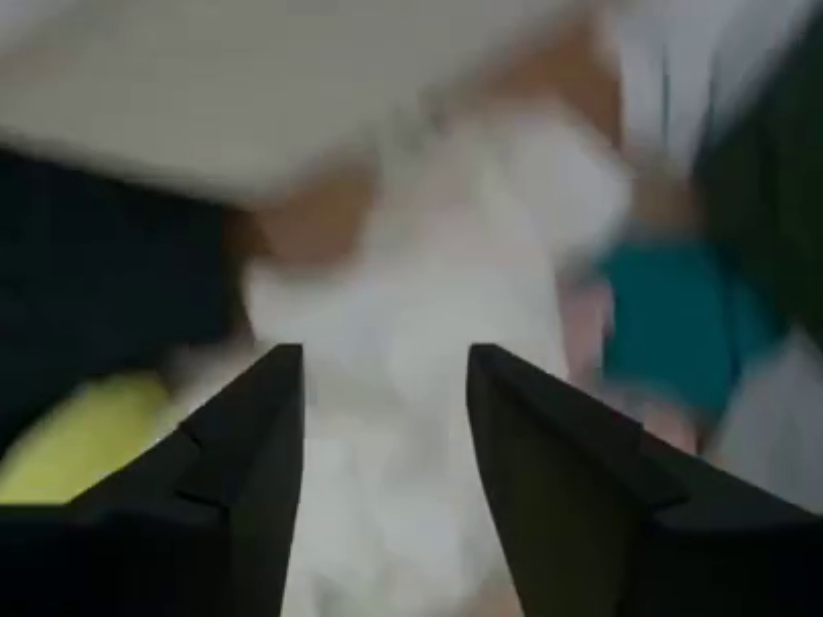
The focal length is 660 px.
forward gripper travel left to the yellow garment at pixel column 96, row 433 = 13 centimetres
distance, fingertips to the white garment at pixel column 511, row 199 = 21 centimetres
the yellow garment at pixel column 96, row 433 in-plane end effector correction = left 10 centimetres / down 11 centimetres
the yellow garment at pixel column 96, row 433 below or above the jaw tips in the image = below
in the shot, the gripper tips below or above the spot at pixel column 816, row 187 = below
